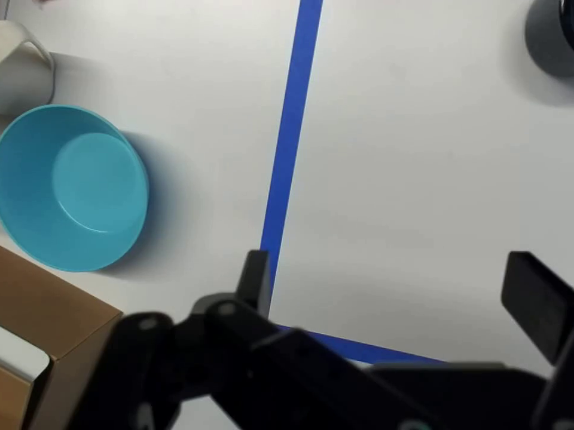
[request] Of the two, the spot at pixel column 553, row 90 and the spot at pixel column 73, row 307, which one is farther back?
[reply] the spot at pixel column 73, row 307
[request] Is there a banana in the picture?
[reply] No, there is no banana in view.
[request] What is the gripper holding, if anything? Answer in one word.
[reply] Nothing
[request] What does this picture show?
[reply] A black gripper is over a white surface marked with blue tape, with a blue bowl, a pale mug, a brown cardboard box and a dark round object around the edges.
